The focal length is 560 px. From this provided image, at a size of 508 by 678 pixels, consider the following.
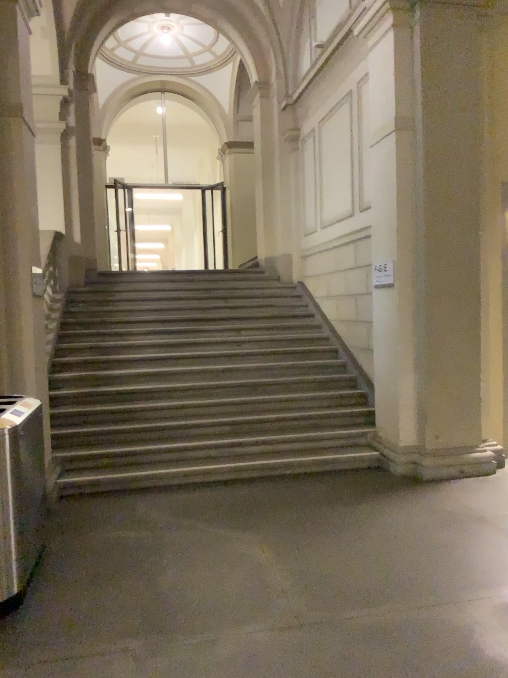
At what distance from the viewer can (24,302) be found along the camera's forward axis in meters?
4.47

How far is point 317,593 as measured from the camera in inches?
121

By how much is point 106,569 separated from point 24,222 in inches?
107

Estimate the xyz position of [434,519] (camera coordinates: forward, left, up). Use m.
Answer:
(4.00, -1.27, -1.29)

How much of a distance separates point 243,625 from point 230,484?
2085 millimetres

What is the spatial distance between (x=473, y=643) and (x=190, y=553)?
67.8 inches

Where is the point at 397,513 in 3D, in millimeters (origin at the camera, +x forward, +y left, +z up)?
(4125, -1038, -1293)

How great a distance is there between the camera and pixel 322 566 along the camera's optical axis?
3.36 meters

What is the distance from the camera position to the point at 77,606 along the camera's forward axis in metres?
2.99

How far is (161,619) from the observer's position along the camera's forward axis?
2.85 meters

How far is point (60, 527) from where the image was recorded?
4.06m

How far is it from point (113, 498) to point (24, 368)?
128 centimetres

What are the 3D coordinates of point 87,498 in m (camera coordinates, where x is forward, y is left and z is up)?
(4.64, 1.38, -1.32)

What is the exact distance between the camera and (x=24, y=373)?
4.52m

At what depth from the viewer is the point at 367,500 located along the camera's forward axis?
4422mm

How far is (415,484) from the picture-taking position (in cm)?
475

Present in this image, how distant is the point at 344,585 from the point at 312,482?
1.79 metres
